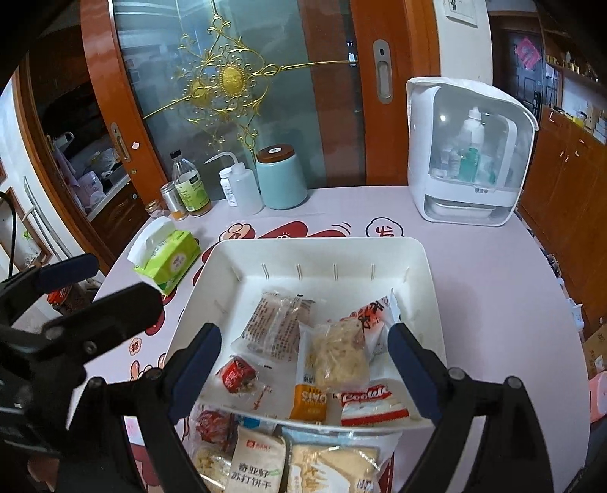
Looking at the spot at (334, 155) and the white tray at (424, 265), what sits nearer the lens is the white tray at (424, 265).
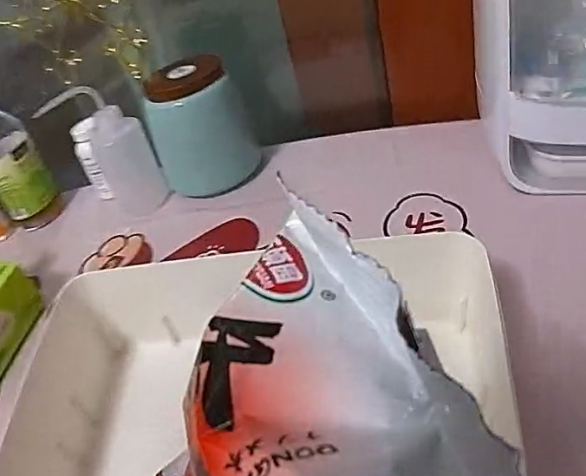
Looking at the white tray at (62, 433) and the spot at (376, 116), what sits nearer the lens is the white tray at (62, 433).
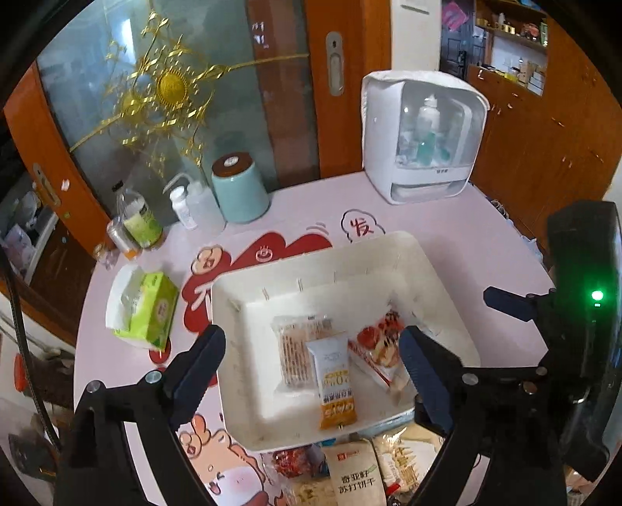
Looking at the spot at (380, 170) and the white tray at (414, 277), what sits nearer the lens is the white tray at (414, 277).
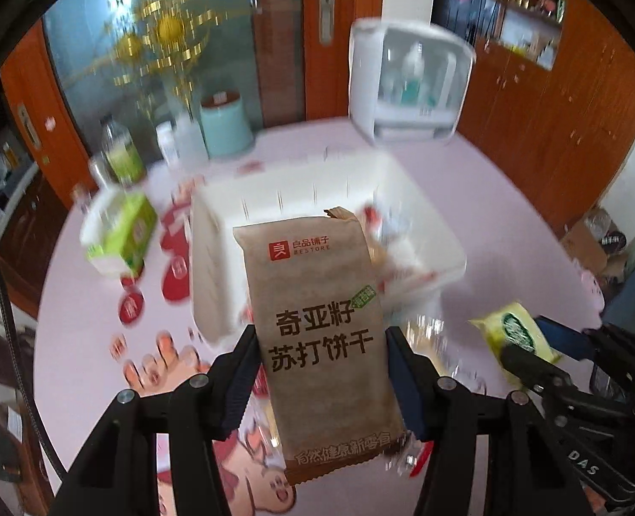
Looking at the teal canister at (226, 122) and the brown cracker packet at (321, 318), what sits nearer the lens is the brown cracker packet.
